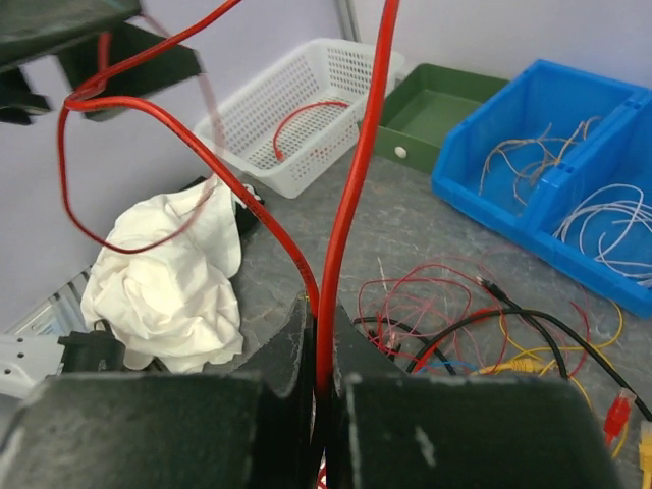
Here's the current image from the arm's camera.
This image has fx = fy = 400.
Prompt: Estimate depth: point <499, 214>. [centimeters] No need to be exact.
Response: 51 cm

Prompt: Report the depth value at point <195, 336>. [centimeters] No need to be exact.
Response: 53 cm

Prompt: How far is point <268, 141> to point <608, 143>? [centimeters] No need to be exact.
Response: 58 cm

